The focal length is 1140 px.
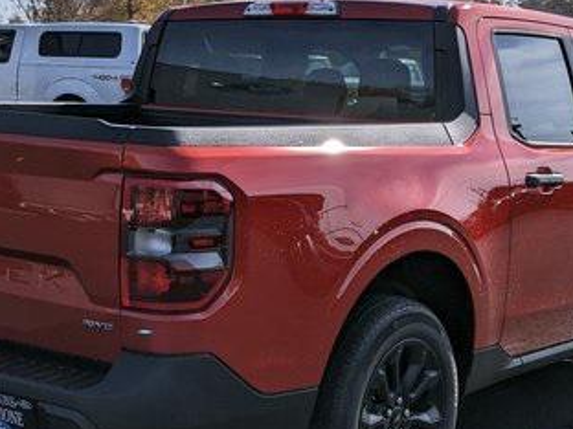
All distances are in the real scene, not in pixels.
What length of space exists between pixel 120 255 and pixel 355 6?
187 centimetres

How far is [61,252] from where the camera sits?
125 inches

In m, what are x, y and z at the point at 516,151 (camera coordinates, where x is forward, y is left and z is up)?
(4.33, -0.87, 0.24)

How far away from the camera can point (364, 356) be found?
355cm

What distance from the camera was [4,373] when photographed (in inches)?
127

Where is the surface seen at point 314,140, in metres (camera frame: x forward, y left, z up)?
(3.42, -0.08, 0.22)

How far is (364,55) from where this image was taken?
14.6ft

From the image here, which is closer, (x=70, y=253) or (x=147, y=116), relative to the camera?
(x=70, y=253)

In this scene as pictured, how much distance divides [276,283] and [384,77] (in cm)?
146

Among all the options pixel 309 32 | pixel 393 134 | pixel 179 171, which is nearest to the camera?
pixel 179 171

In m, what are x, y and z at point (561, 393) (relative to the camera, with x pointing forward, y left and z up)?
(5.68, -1.37, -0.89)

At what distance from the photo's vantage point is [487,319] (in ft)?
13.6

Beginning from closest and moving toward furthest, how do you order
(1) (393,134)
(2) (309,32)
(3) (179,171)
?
(3) (179,171) < (1) (393,134) < (2) (309,32)

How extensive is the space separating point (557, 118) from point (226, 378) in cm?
222

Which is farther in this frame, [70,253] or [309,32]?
[309,32]

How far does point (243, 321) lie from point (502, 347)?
150 cm

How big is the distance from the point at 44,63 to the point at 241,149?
14.4 metres

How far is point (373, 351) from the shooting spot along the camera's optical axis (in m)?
3.58

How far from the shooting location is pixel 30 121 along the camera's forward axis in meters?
3.25

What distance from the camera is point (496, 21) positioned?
450cm

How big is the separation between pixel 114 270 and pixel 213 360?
0.37 meters

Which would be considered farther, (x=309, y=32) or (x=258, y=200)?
(x=309, y=32)

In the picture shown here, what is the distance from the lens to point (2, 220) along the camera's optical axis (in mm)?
3300
